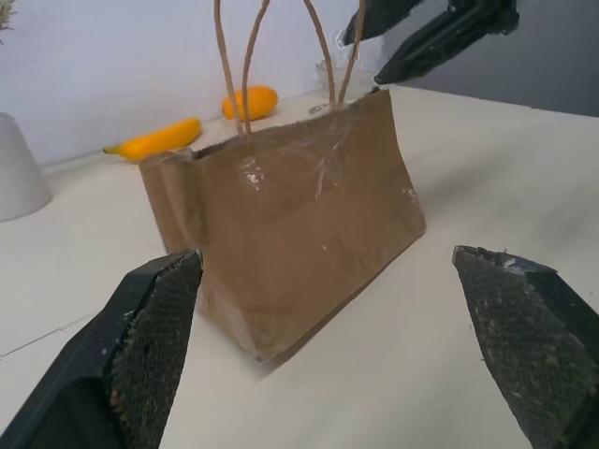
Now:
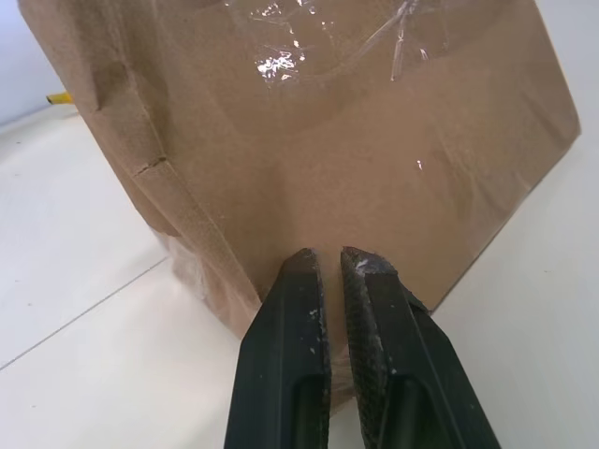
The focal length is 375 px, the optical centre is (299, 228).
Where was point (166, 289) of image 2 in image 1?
hidden
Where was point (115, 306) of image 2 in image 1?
hidden
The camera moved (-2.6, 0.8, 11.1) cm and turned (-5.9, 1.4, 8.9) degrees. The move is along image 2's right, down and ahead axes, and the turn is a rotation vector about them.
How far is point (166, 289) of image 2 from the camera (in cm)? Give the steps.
Match in image 1: hidden, so can't triangulate
Depth: about 21.3 cm
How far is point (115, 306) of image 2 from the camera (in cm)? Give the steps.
Match in image 1: hidden, so can't triangulate
Depth: about 21.0 cm
